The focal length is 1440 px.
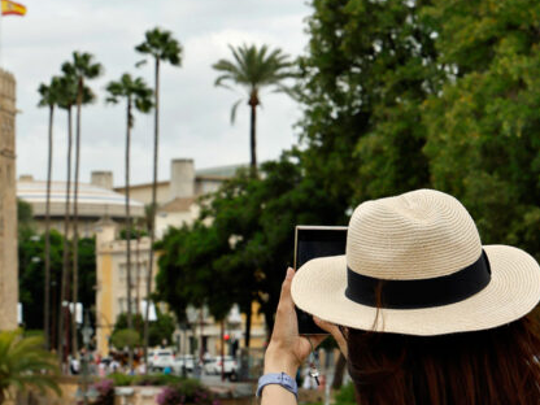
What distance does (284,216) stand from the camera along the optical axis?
47.8m

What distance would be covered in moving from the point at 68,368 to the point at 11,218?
1133cm

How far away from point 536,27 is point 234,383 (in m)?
24.5

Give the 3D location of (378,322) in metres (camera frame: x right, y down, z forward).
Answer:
(0.20, 0.22, 2.63)

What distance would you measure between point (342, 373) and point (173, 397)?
779 centimetres

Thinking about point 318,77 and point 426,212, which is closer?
point 426,212

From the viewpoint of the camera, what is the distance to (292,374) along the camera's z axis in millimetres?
2998

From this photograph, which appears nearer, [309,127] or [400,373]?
[400,373]

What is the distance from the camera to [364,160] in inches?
1468

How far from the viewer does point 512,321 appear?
262 centimetres

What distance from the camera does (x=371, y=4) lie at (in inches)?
1528

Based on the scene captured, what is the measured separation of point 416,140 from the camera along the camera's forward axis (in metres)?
35.8

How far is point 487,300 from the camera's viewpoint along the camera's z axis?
266 cm

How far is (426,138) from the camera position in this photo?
35.7 m

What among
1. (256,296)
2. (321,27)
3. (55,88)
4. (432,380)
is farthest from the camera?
(55,88)

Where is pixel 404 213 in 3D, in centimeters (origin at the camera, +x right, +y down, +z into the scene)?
(25, 2, 272)

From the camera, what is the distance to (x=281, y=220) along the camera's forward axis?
157ft

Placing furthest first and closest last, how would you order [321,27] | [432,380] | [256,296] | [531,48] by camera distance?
[256,296] → [321,27] → [531,48] → [432,380]

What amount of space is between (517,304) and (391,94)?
116ft

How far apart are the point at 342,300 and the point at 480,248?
29 cm

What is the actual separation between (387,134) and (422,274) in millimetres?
33182

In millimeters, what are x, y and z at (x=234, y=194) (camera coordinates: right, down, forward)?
(-1328, -313, 53359)

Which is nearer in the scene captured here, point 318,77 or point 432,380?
point 432,380
